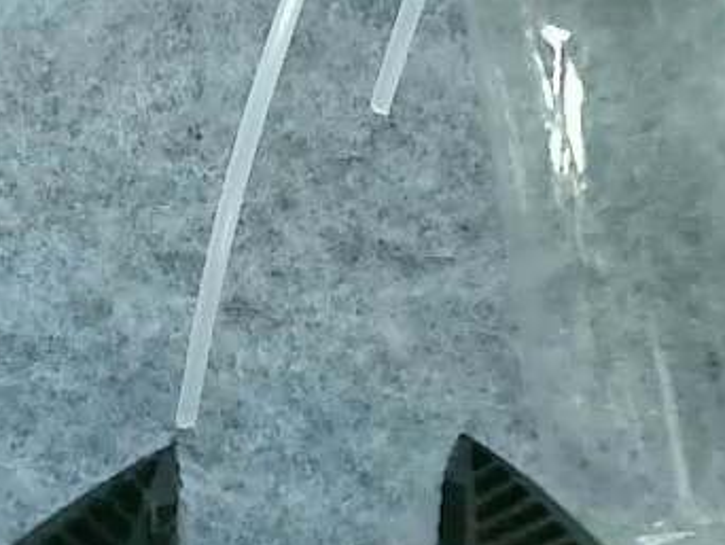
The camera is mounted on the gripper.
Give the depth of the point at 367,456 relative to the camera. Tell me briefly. That's 13.4 centimetres.
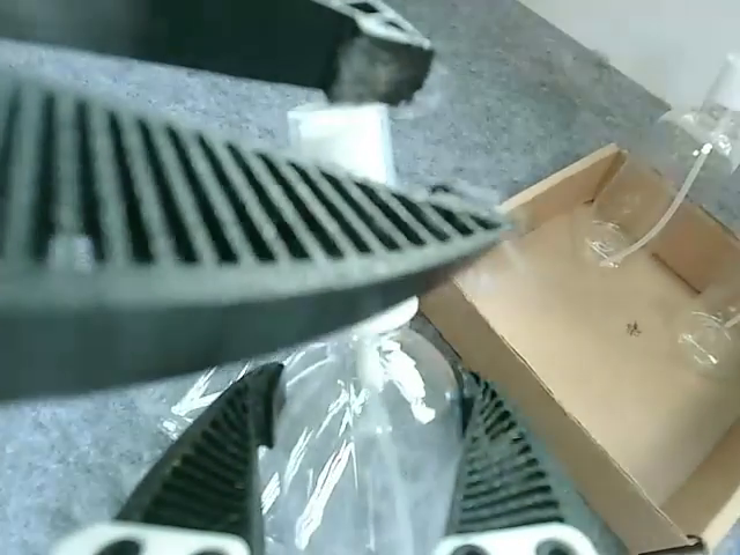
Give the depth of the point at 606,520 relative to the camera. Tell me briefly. That's 21.5 centimetres.
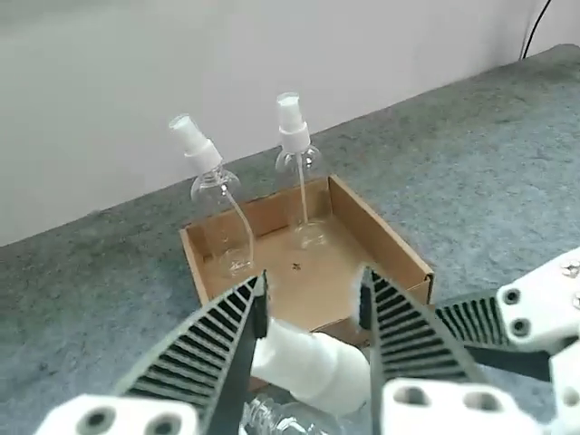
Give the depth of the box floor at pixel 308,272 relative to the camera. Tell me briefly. That's 33.3 centimetres.
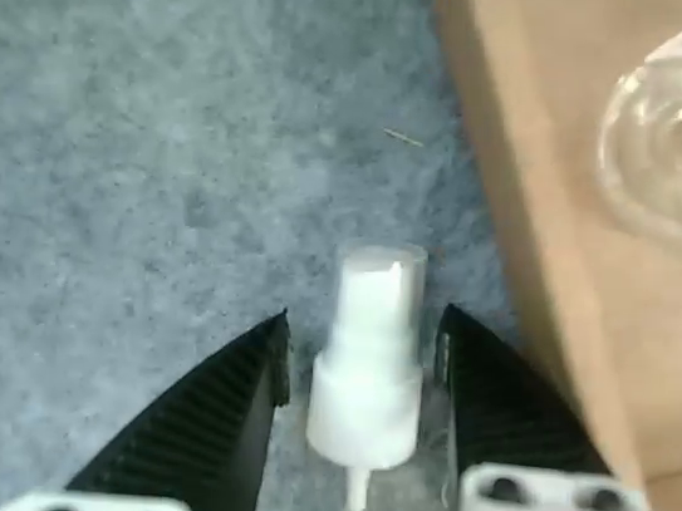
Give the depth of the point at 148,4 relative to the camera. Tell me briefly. That's 10.4 centimetres.
